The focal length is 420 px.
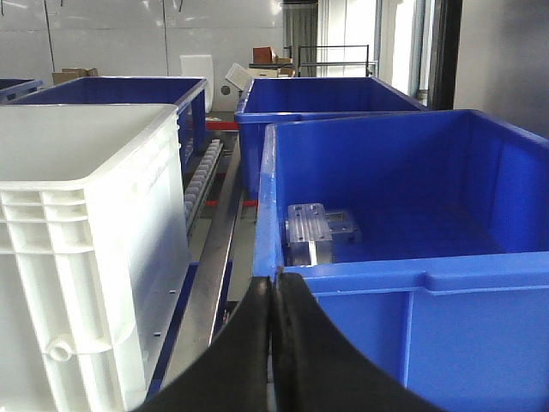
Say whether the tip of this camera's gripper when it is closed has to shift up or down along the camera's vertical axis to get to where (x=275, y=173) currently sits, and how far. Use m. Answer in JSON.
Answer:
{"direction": "up", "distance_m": 0.053}

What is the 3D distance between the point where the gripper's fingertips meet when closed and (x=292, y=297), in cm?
2.5

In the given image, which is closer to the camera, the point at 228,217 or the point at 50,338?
the point at 50,338

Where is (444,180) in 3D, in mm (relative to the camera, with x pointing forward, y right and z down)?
(749, 296, -21)

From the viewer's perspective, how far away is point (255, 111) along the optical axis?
1079 millimetres

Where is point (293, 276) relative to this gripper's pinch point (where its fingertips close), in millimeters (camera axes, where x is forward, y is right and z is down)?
(-12, 4, -8)

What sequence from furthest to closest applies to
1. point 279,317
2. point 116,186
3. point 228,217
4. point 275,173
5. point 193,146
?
point 193,146 > point 228,217 > point 275,173 > point 116,186 > point 279,317

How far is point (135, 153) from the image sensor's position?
366mm

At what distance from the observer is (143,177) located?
1.290 ft

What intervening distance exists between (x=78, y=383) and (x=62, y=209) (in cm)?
15.8

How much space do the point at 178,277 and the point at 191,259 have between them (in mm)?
58

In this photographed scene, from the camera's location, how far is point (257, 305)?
93 millimetres

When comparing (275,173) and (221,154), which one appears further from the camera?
(221,154)

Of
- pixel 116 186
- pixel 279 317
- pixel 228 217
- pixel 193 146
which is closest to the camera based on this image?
pixel 279 317

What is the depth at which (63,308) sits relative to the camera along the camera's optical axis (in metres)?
0.321

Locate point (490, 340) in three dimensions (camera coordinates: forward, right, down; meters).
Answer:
(0.324, 0.162, 0.112)

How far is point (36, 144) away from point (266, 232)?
39.6 centimetres

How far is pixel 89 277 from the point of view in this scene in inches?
12.35

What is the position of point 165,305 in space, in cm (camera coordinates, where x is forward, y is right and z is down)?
(51.3, -13.4, 13.6)

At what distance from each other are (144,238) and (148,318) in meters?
0.102

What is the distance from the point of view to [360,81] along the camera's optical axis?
115.2cm

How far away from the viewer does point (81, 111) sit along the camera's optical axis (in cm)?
55.9

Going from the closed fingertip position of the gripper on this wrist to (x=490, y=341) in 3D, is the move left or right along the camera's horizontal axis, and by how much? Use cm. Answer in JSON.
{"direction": "right", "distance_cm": 16.2}

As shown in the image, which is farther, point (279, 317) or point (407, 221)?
point (407, 221)

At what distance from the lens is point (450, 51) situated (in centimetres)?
94.0

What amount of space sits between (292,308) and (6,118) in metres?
0.603

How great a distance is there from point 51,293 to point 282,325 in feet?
0.924
